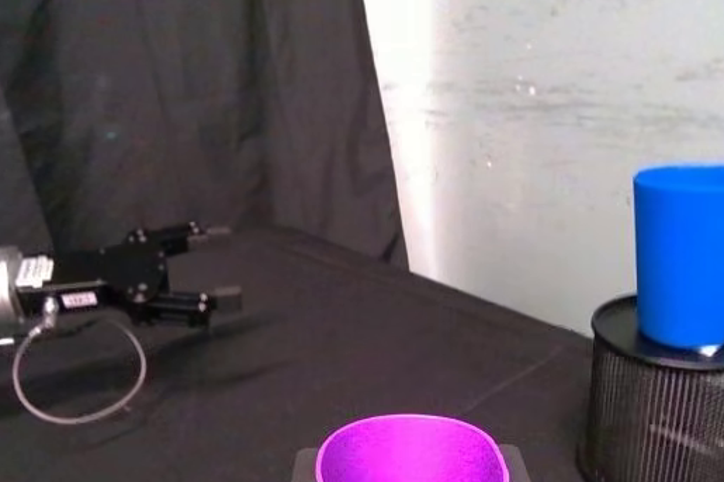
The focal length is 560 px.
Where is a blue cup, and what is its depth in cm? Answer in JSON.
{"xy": [700, 215], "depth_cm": 24.3}
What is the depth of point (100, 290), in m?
0.387
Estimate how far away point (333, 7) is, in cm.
86.3
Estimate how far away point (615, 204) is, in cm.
72.9
